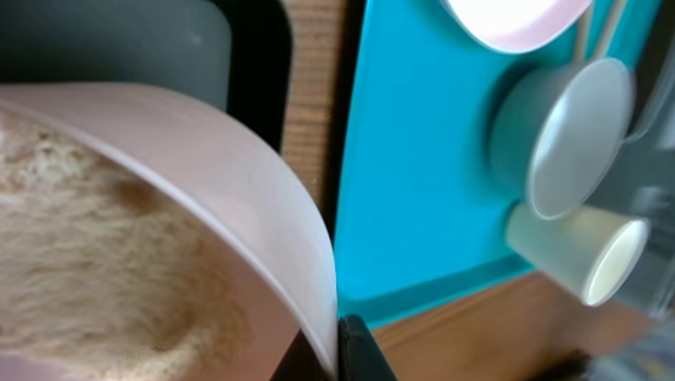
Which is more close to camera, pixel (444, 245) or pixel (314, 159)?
Pixel (314, 159).

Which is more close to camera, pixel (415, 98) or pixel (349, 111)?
Pixel (349, 111).

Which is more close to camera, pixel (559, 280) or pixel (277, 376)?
Pixel (277, 376).

